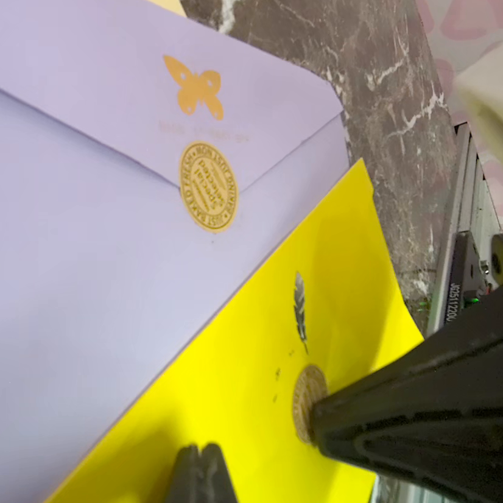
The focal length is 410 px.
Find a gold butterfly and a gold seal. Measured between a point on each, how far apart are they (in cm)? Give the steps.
Gold butterfly: pixel (199, 85), depth ≈ 12.6 cm
Gold seal: pixel (207, 176), depth ≈ 12.0 cm
Difference across the image ≈ 2.7 cm
Depth difference = 12.6 - 12.0 = 0.6 cm
Straight-line distance = √(difference across the image² + depth difference²) = √(2.7² + 0.6²) = 2.8 cm
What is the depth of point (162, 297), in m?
0.10
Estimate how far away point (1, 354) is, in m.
0.07
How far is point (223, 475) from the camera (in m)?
0.09
